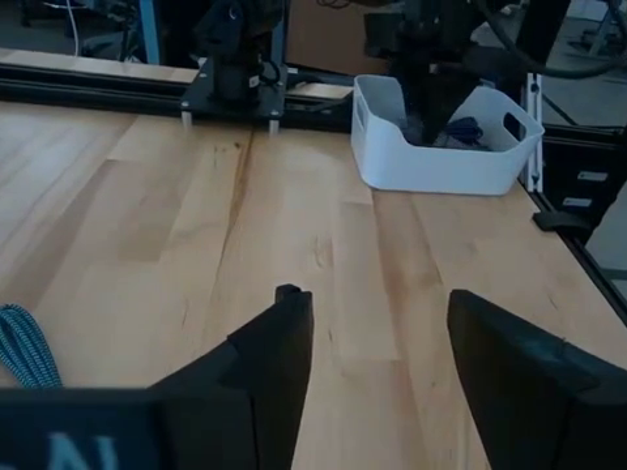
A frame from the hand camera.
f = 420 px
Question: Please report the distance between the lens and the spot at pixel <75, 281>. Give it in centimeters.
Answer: ~32.0 centimeters

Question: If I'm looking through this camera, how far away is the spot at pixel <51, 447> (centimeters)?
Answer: ~3.6 centimeters

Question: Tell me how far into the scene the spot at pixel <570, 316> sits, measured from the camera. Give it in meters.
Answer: ~0.330 meters

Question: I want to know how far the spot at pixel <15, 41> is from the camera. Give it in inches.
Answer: ~114.2 inches

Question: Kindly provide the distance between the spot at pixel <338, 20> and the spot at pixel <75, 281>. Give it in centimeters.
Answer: ~180.3 centimeters

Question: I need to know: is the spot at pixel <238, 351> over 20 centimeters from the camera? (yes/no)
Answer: no

